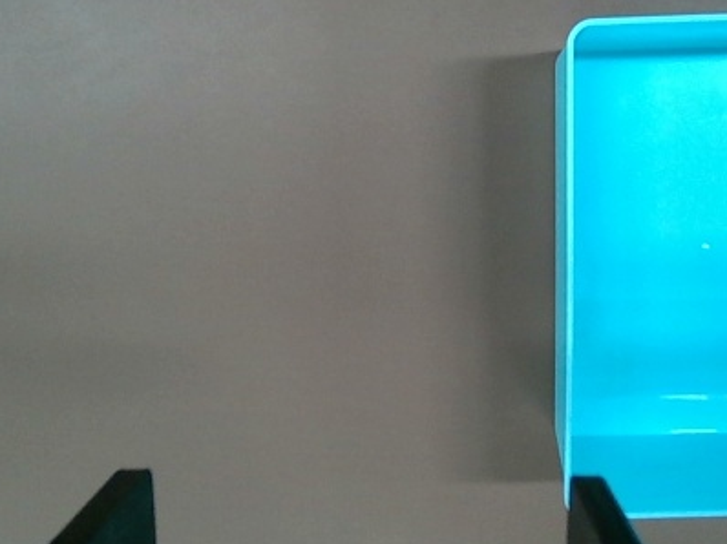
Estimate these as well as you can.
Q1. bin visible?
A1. yes

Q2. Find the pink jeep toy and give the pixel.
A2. not in view

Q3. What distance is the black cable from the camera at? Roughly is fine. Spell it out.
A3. not found

